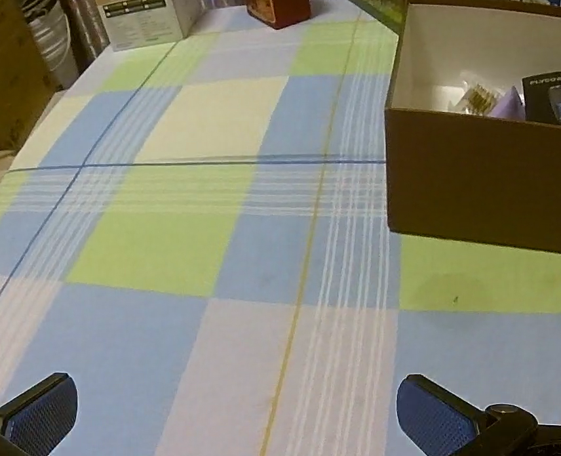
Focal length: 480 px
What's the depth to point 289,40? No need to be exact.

Looks like 0.70 m.

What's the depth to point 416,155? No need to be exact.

Looks like 0.35 m.

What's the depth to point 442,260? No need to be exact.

Looks like 0.38 m.

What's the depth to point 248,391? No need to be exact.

Looks like 0.32 m.

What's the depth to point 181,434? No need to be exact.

Looks like 0.30 m.

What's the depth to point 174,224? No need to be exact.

Looks like 0.46 m.

